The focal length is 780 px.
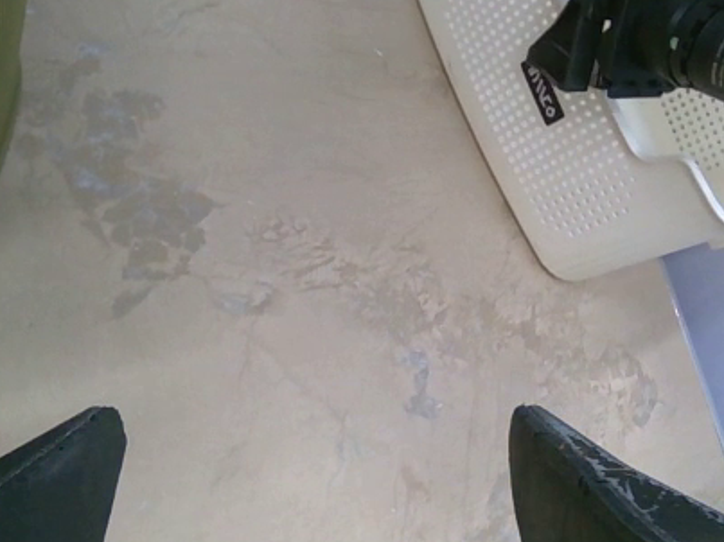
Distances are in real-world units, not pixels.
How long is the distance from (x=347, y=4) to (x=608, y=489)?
2.178 ft

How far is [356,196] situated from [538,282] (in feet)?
0.659

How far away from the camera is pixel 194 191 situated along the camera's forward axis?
1.891 feet

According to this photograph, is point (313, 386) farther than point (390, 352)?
No

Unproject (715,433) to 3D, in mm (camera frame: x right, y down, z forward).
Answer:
(369, 170, 802)

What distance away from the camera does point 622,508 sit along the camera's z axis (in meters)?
0.093

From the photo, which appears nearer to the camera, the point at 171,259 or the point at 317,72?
the point at 171,259

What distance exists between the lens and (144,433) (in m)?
0.509

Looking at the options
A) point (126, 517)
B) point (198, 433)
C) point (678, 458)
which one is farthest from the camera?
point (678, 458)

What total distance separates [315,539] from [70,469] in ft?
1.514

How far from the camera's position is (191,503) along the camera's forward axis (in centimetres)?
51.2

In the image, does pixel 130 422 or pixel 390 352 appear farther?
pixel 390 352

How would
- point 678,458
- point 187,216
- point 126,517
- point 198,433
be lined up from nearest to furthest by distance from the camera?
1. point 126,517
2. point 198,433
3. point 187,216
4. point 678,458

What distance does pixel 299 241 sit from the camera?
0.610 metres

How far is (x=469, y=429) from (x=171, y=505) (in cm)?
25.7

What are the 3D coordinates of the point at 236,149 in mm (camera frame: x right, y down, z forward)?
(-98, -94, 604)

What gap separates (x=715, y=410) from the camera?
2.829 ft

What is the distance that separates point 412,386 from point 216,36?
1.059ft

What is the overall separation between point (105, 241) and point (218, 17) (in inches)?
8.57

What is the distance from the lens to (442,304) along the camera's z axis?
665 mm

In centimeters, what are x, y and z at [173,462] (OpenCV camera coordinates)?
(-12.7, 12.8, 51.3)

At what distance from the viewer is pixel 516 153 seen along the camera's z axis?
0.699 metres

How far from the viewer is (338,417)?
58.5cm
